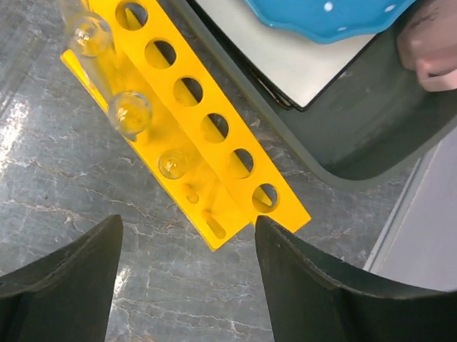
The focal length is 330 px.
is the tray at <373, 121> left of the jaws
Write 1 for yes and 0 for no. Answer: 0
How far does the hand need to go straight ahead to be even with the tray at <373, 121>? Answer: The tray at <373, 121>: 0.186 m.
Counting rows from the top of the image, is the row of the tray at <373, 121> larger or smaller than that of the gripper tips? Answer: The row number is smaller for the tray at <373, 121>.
